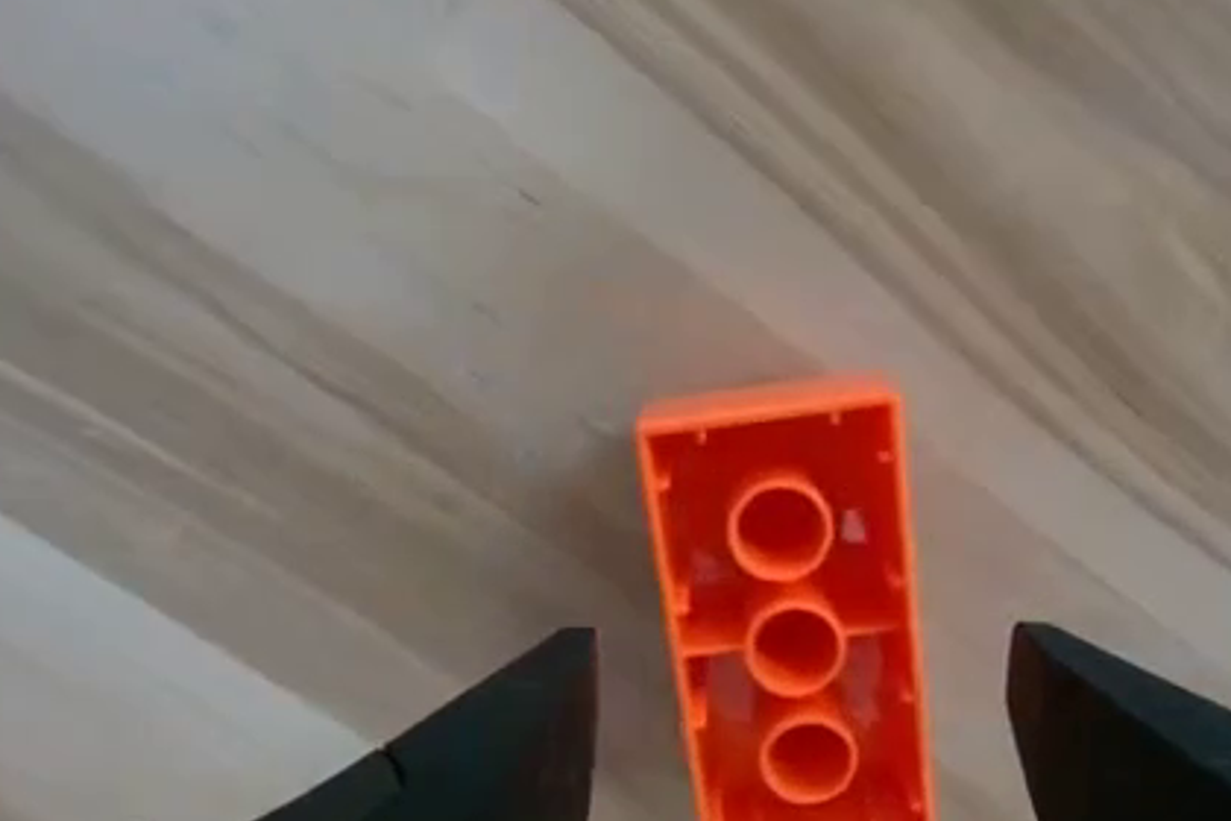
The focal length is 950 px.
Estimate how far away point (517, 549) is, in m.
0.14
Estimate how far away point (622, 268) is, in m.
0.13
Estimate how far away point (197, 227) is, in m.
0.13
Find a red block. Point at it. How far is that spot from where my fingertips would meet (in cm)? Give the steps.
Where the fingertips would meet: at (813, 662), depth ≈ 10.9 cm
Red block: at (786, 631), depth ≈ 12.5 cm
Ahead = object depth − fingertip depth = 12.5 − 10.9 = 1.6 cm
Right of the fingertips ≈ -0.2 cm
Down from the fingertips ≈ -0.1 cm
Straight-line distance = √(ahead² + right² + down²) = √(1.6² + (-0.2)² + (-0.1)²) = 1.6 cm
